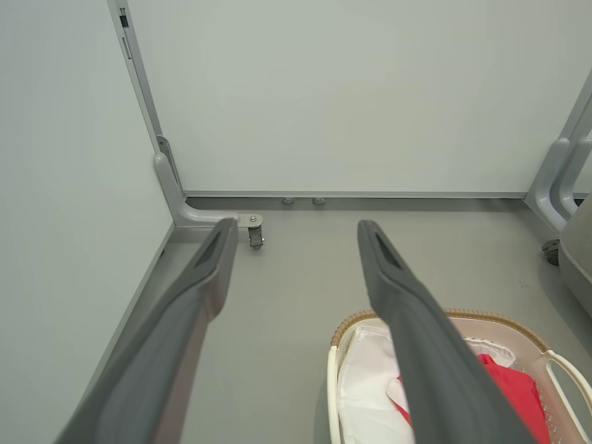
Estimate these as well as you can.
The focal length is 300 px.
- distance camera the spot at pixel (x=393, y=263)
a) 89 mm
b) 192 mm
- a
- What's the straight distance from the spot at pixel (x=579, y=163) over to the spot at pixel (x=295, y=41)?
a) 752 mm
b) 1598 mm
- a
- Is it the case that the spot at pixel (x=295, y=41) is closer to the camera than the spot at pixel (x=446, y=404)?
a) Yes
b) No
- b
- the depth at the spot at pixel (x=416, y=113)?
a) 936 mm
b) 475 mm
c) 667 mm
d) 1315 mm
- c
- What's the distance between the spot at pixel (x=393, y=263) and the spot at pixel (x=446, y=404)?
a) 105 mm
b) 24 mm
c) 39 mm
d) 64 mm
- c
